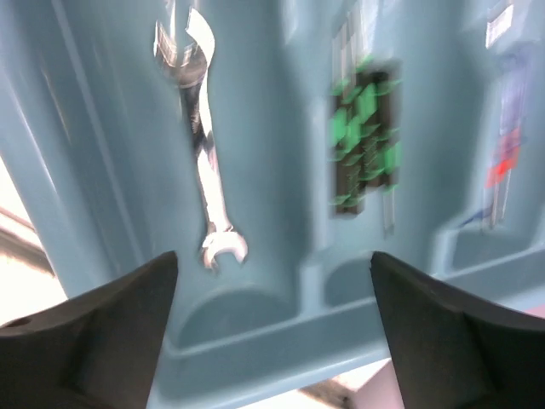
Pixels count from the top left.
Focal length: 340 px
Prompt: How far off is the teal tray at (281, 358) from whoever took this picture? Answer in cm.
Response: 24.3 cm.

Prompt: How far off is the silver wrench at (204, 162) from whoever took this picture? Answer in cm.
Response: 23.7 cm.

Prompt: How far off is the green-and-black screwdriver at (366, 141) from whoever took this picture? Answer in cm.
Response: 25.8 cm.

